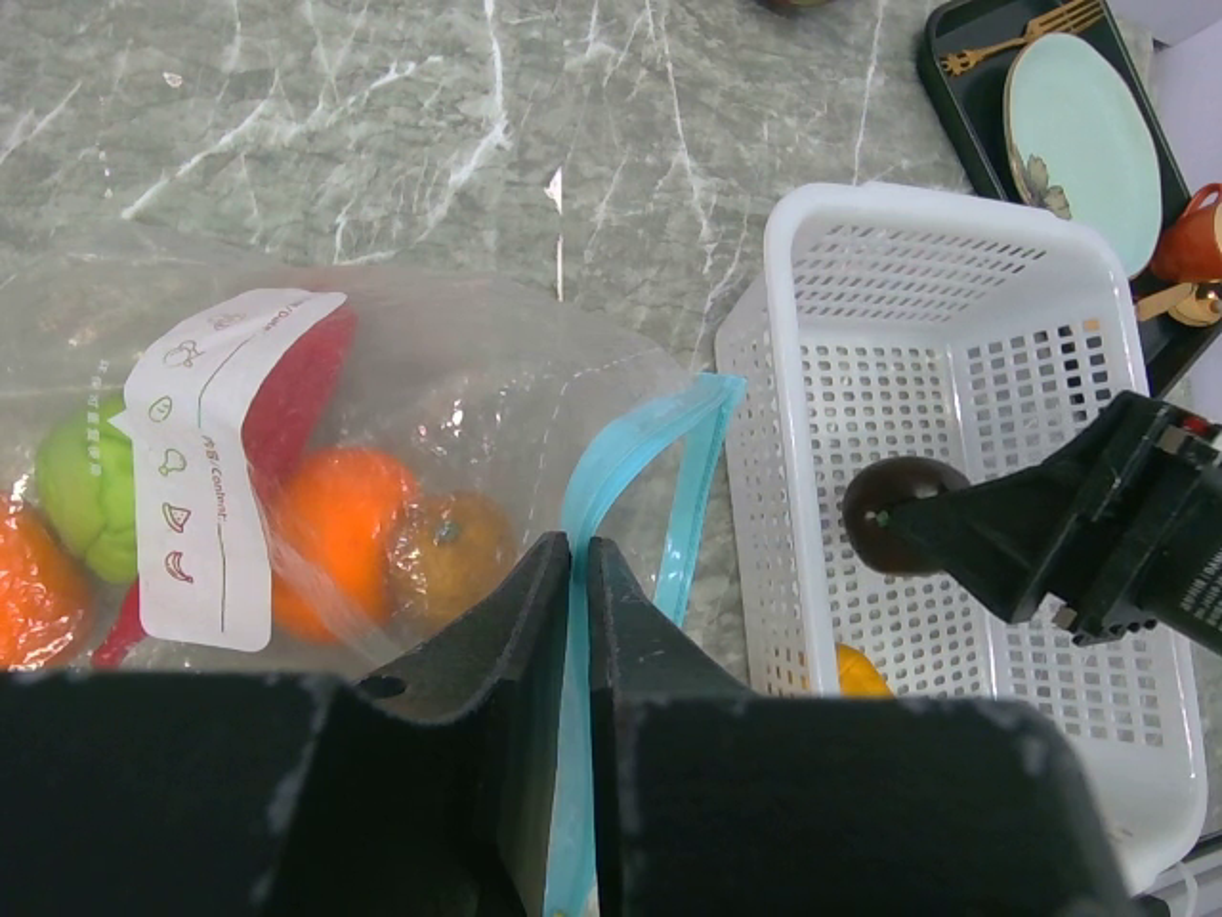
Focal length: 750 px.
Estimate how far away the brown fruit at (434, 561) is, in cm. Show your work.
Physical span ~ 5.2 cm
Edges: (392, 592), (503, 512)
Span in pixels = sqrt((503 - 392)**2 + (592 - 512)**2) = 137 px
Distance from the camera = focal length * physical span / span in pixels = 750 * 5.2 / 137 = 28.5 cm
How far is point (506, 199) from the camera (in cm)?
38.0
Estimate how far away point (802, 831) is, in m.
0.030
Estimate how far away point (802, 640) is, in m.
0.327
